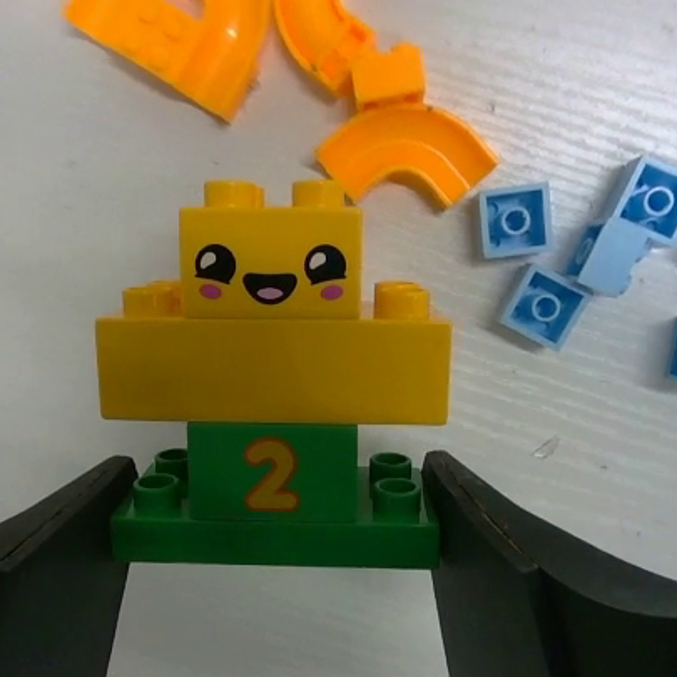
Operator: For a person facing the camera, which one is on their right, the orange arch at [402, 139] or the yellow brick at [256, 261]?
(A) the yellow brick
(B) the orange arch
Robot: (A)
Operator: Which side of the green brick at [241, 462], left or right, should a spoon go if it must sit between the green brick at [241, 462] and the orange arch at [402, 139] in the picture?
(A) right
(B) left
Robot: (A)
